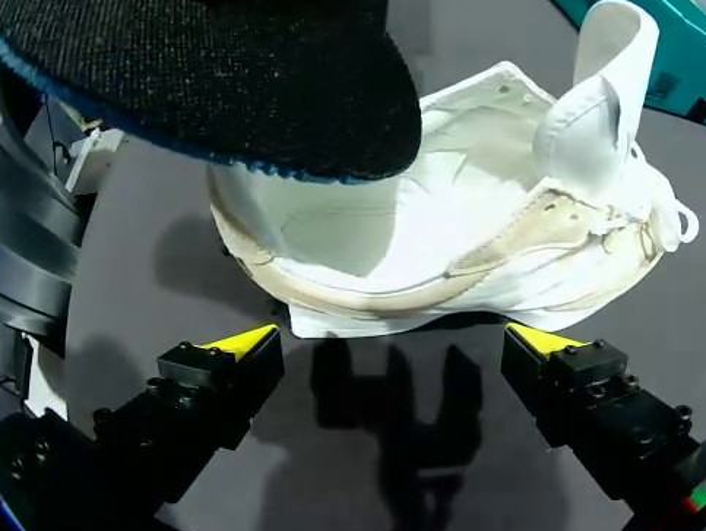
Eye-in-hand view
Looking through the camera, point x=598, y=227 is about 9 cm away.
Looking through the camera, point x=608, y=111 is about 5 cm away.
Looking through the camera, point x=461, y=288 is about 10 cm away.
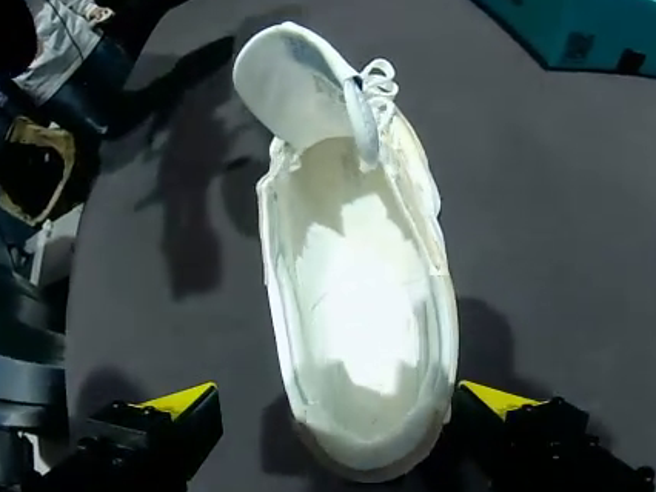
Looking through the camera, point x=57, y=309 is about 55 cm away.
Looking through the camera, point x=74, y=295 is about 29 cm away.
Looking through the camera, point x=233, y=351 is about 23 cm away.
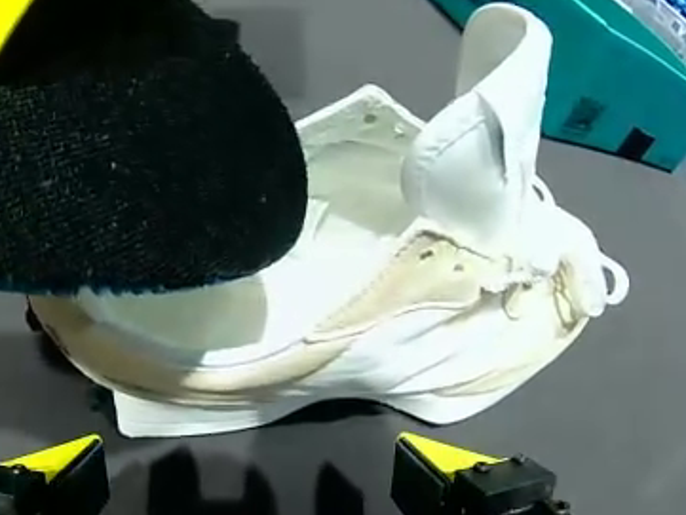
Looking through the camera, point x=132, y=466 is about 15 cm away.
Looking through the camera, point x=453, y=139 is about 9 cm away.
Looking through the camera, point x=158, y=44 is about 7 cm away.
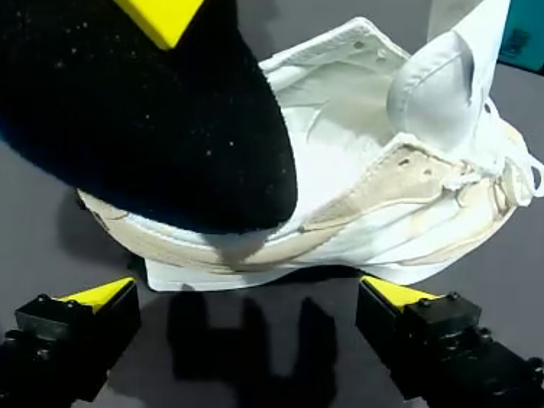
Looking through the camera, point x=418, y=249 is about 15 cm away.
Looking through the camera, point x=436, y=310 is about 8 cm away.
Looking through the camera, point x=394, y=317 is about 9 cm away.
